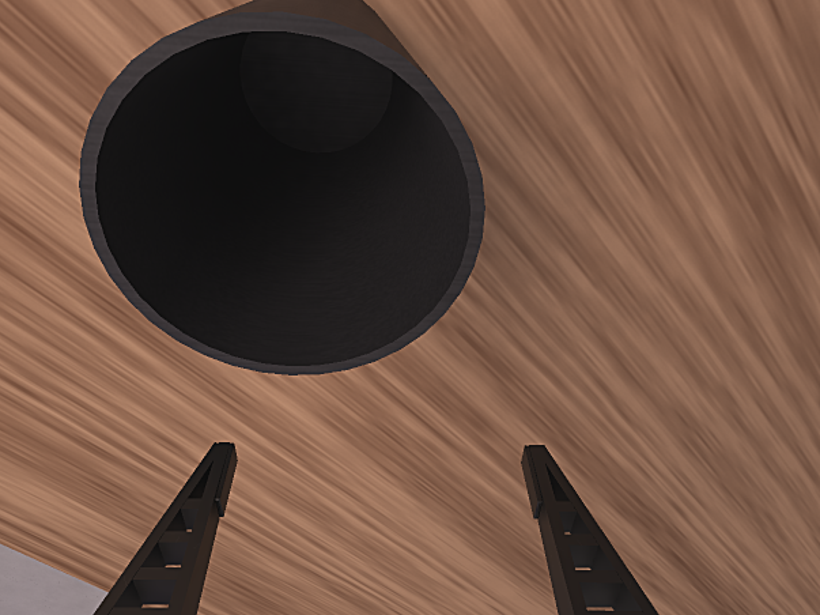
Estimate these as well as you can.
Sideways move to line up with the cup, please. Use inches. Number only. Positive means right.
-1.3

How far forward of the tool tip is the cup, along the tool axis in inches? Number only.
4.1

Estimate depth: pixel (702,248). Use inches. Number only.
10.2

Sideways, where's pixel (196,6) compared to the fingertips in inches? Number only. Use signs: + is right.
-2.3

If we only count the gripper's forward direction, how far is pixel (157,412) from the fingertips in inches? Number only.
5.3

Left or right: where is pixel (157,412) relative to the jaws?
left

side-to-side offset of pixel (702,248) from fingertips
Use inches. Number only. Count right as positive.
5.3

